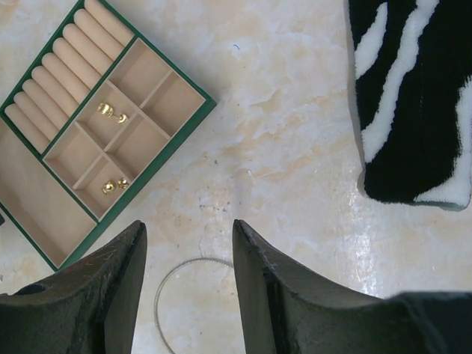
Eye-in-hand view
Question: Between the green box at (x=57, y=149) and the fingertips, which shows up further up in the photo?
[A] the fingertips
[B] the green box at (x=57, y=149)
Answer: B

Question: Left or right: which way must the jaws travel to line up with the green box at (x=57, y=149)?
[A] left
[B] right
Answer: A

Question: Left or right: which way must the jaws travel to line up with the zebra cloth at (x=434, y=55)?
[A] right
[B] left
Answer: A

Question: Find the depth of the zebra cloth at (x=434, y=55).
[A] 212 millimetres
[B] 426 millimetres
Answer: A

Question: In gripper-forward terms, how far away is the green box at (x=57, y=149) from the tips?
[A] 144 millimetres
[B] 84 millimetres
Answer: A

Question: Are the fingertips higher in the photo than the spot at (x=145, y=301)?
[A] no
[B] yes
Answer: B

